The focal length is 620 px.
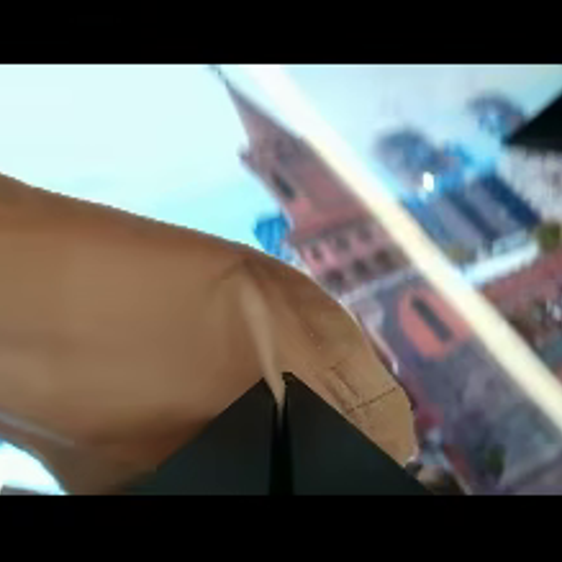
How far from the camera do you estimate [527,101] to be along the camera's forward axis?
0.762 m

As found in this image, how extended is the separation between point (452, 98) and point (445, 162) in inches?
4.77

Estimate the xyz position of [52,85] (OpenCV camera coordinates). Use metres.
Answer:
(-0.244, -0.209, 0.653)

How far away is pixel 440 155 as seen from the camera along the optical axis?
26.77 inches

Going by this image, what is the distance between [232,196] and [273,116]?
0.129m

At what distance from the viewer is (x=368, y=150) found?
66.9cm

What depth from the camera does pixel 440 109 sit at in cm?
73.3

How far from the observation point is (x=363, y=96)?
726 millimetres

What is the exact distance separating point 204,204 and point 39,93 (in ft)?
0.742

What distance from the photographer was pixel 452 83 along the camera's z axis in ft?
2.521

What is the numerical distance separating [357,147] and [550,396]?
1.038 feet

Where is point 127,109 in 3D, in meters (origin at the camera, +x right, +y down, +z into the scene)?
(-0.163, -0.182, 0.650)

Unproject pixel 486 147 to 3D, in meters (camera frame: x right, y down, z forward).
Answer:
(0.231, -0.150, 0.699)

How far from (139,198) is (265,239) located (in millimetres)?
125

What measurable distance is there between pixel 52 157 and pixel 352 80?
0.362 m

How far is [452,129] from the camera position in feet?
2.341

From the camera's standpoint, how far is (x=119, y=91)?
2.185ft

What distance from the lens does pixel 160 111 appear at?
0.656 m
